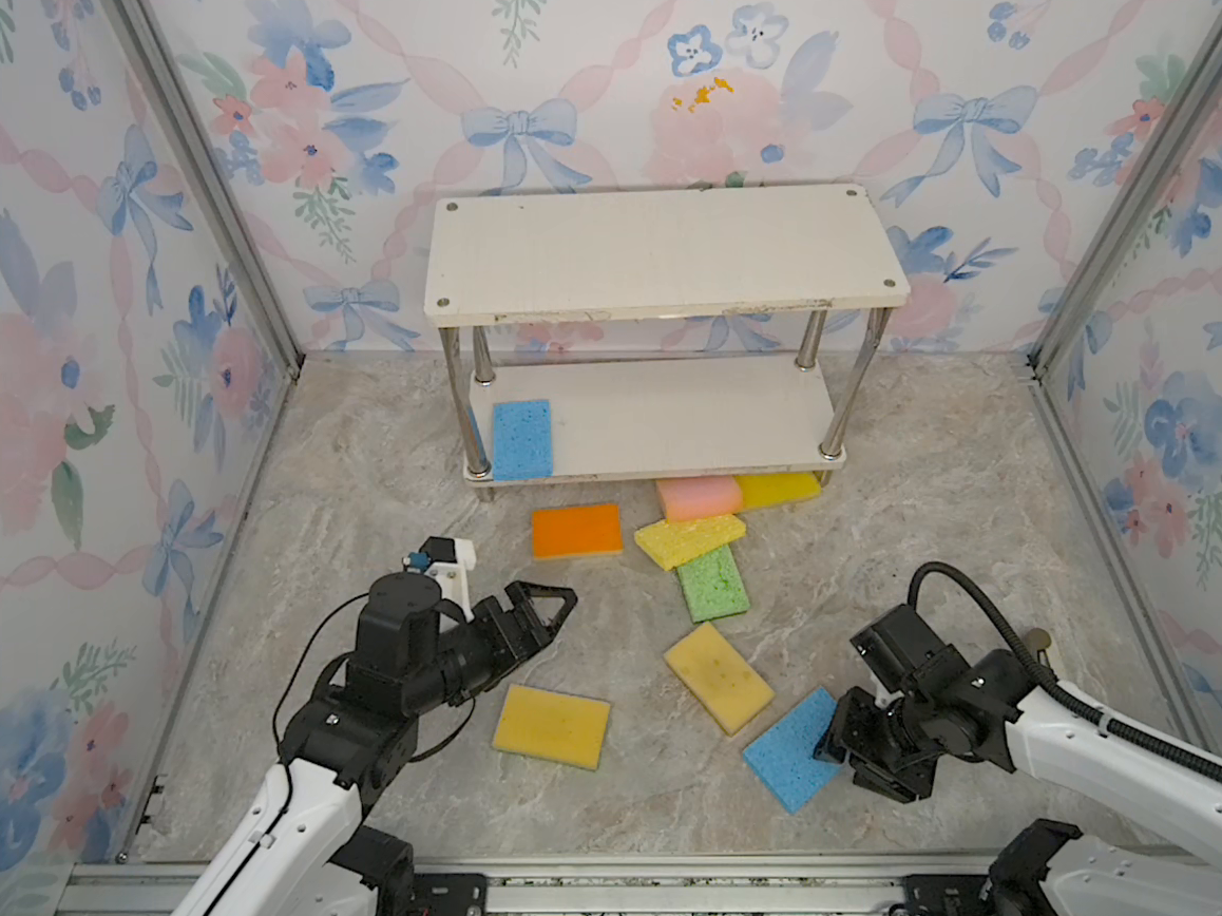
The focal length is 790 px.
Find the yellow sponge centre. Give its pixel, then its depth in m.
(717, 675), 0.893 m
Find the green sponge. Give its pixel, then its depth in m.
(712, 585), 0.967 m
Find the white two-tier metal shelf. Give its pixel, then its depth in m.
(730, 247), 0.856 m
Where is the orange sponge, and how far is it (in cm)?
(565, 531), 102.9 cm
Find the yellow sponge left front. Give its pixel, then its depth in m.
(570, 729), 0.856 m
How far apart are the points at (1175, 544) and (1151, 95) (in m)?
0.55
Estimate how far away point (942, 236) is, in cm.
110.6
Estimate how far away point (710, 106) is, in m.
0.97
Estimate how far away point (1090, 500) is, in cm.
110.6
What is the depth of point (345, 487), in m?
1.08
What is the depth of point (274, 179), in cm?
102.6
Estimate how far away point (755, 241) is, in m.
0.86
